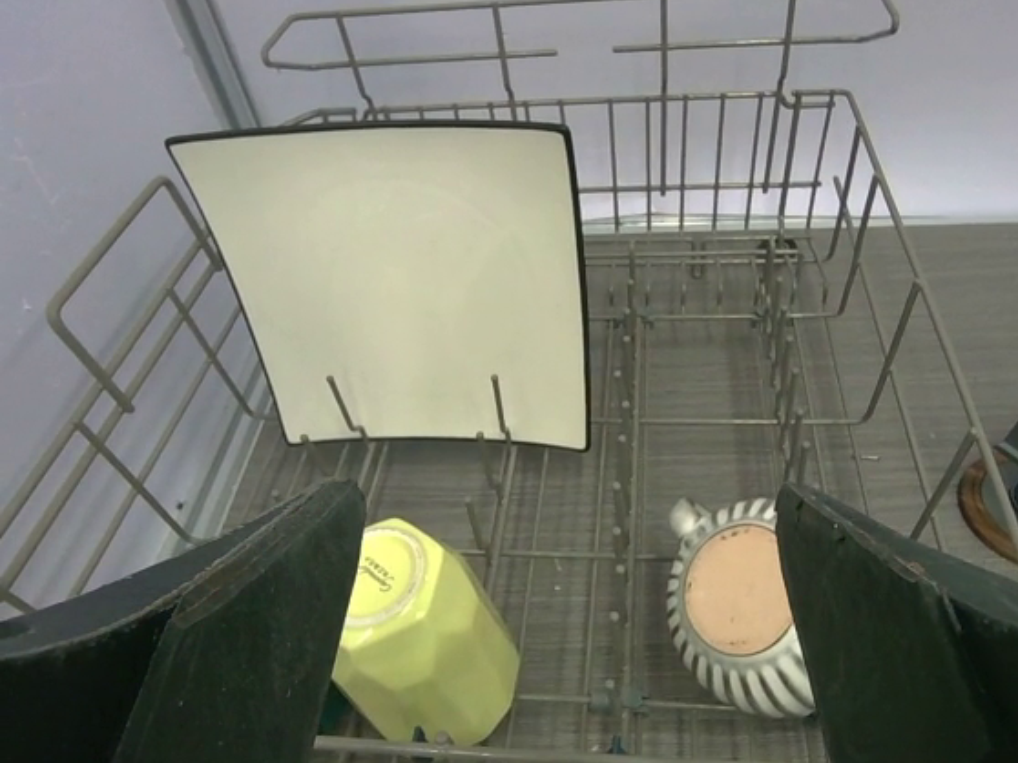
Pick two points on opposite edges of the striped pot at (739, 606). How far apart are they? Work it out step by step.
Physical size ≈ 9.3 cm
Opposite edges: (710, 511), (751, 712)
Apparent size = √((751 - 710)² + (712 - 511)²) = 205 px
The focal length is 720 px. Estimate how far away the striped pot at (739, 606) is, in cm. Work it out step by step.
Distance from the camera = focal length × physical size / apparent size = 720 × 9.3 / 205 = 32.7 cm
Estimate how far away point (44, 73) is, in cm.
44.3
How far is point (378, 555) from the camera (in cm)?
31.4
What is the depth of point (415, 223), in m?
0.392
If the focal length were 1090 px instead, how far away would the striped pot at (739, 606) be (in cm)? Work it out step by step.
Distance from the camera = focal length × physical size / apparent size = 1090 × 9.3 / 205 = 49.4 cm
